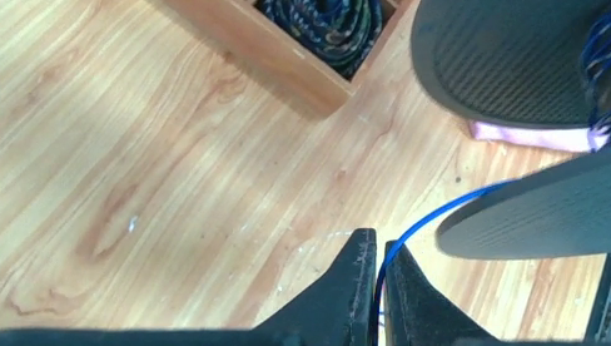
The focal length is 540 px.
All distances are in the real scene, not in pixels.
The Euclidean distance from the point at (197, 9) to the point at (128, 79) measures 0.064 m.
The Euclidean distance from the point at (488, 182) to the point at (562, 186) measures 0.355 m.
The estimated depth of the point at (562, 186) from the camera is 0.108 m.
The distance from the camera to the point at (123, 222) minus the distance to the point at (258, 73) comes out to -0.060 m.
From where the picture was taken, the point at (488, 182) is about 0.448 m away.
